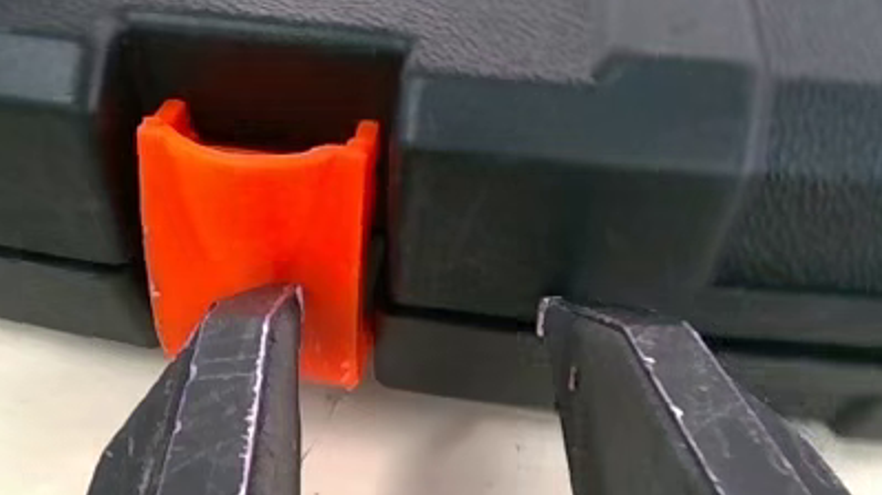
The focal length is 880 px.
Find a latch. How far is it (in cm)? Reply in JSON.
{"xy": [248, 217], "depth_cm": 10.1}
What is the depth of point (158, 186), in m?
0.102
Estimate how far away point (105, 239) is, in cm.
11.6
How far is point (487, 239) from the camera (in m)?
0.101
